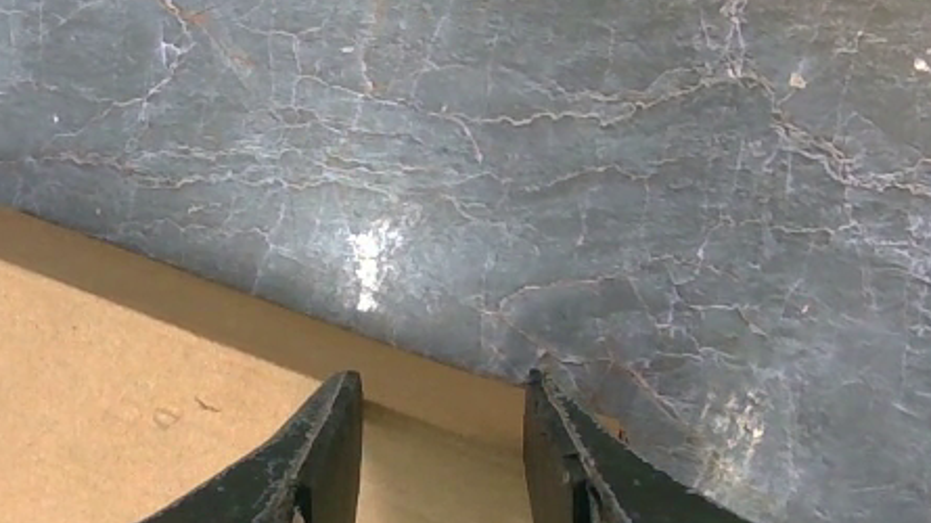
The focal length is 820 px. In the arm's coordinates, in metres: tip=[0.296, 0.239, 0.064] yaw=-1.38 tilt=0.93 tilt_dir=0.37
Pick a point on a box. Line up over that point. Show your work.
Box: at (17, 379)
Going straight down, the gripper lands at: (466, 385)
Gap right in the image: about -0.092 m
Gap up in the image: about 0.002 m
Image right, in the arm's axes = (cos(yaw), sin(yaw)) = (cos(-1.38), sin(-1.38)) = (0.190, -0.982)
Image up, in the arm's axes = (-sin(yaw), cos(yaw)) = (0.982, 0.190)
Move = gap right * image right + gap up * image up = -0.092 * (0.190, -0.982) + 0.002 * (0.982, 0.190) = (-0.016, 0.091) m
Goal = tip + move = (0.296, 0.239) + (-0.016, 0.091) = (0.280, 0.330) m
Length of the move = sqrt((-0.016)^2 + 0.091^2) = 0.092 m
Lined up before moving (within 0.02 m)? 0.092 >= 0.02, so no
